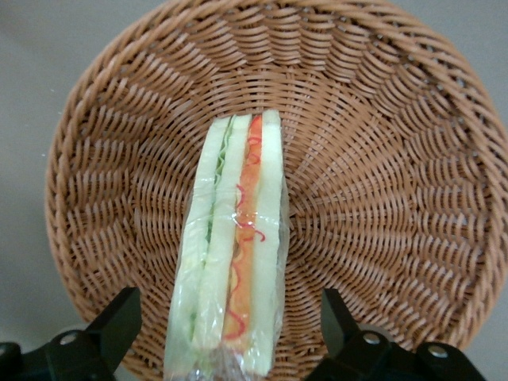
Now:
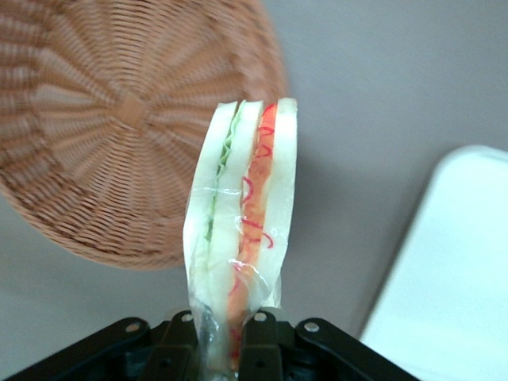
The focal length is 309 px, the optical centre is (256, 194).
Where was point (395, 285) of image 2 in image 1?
out of view
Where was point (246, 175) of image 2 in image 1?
moved
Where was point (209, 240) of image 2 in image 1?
moved
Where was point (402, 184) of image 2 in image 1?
out of view
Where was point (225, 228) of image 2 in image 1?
moved
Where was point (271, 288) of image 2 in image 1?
moved
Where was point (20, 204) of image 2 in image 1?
[79, 289]
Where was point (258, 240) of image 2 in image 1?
moved
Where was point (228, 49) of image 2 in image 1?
[416, 202]
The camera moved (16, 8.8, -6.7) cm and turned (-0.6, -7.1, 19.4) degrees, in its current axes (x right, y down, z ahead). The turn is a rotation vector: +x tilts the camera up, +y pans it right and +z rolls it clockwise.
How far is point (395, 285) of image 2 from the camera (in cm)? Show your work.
Match in image 1: out of view, so can't triangulate
Depth by eye ≈ 32.3 cm
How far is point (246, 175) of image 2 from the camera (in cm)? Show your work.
Match in image 1: it moved, so can't triangulate
Depth by eye ≈ 14.4 cm
